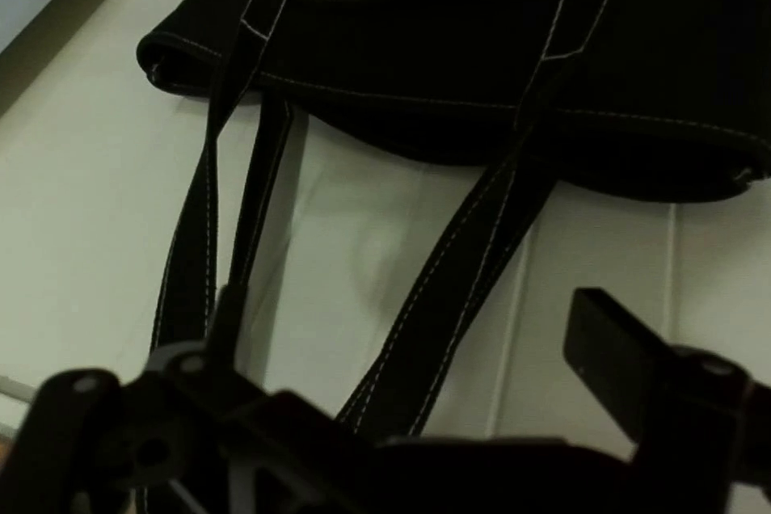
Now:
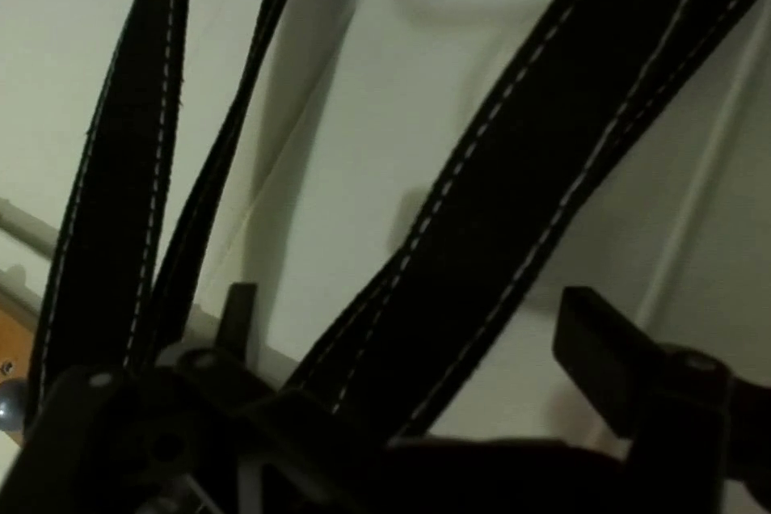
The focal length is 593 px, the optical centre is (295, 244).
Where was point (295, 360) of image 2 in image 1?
hidden
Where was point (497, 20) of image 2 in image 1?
[378, 244]
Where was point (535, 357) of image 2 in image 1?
hidden
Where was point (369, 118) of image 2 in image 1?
[306, 304]
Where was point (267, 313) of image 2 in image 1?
hidden
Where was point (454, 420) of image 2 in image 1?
hidden
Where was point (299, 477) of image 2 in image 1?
on the gripper
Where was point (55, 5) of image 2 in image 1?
[41, 220]
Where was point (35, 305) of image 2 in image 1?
hidden
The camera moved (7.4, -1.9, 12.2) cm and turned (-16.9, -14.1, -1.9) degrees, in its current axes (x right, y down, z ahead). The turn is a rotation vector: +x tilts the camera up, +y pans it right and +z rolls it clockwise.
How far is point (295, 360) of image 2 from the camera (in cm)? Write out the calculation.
In image 1: hidden, so can't triangulate
Depth ≈ 24.4 cm
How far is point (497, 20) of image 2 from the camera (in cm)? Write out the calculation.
In image 1: (378, 244)
Lens distortion: small
Corrected for the turn = (378, 244) rotated by (16.9, 14.1, 1.9) degrees = (547, 62)
Shift in x = 547 − 497 = 50 px
Pixels from centre = 547 − 295 = 252 px
Depth = (focal length × move right − pixels from centre × move ahead) ÷ shift = (593 × 7.4 − 252 × 12.2) ÷ 50 = (4388.2 − 3074.4) ÷ 50 = 1313.8 ÷ 50 = 26.3 cm
